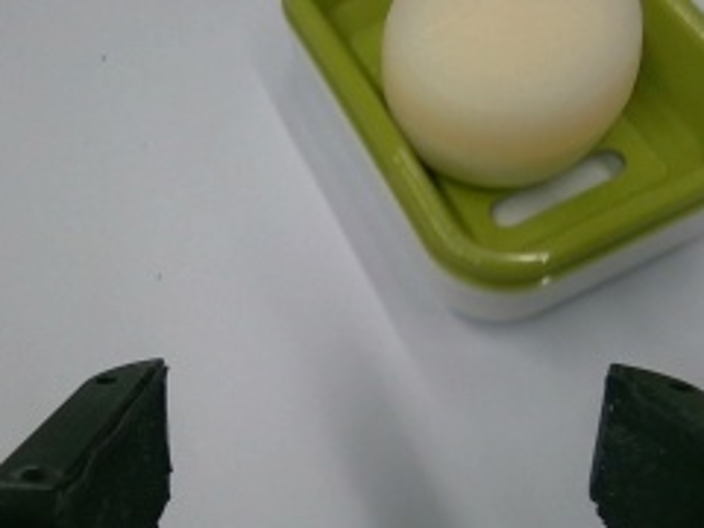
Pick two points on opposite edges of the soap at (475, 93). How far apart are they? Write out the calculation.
Real size ≈ 6.2 cm
Edge pixels: (385, 93), (629, 93)
Size in the image = 629 - 385 = 244 px
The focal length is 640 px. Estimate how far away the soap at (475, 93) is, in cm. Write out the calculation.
Distance from the camera = focal length · real size / size in the image = 640 · 6.2 / 244 = 16.3 cm
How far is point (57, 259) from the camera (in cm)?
20.6
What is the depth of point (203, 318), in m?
0.192
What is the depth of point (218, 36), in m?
0.228
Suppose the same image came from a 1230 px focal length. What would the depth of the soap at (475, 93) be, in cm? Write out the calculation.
Distance from the camera = focal length · real size / size in the image = 1230 · 6.2 / 244 = 31.3 cm
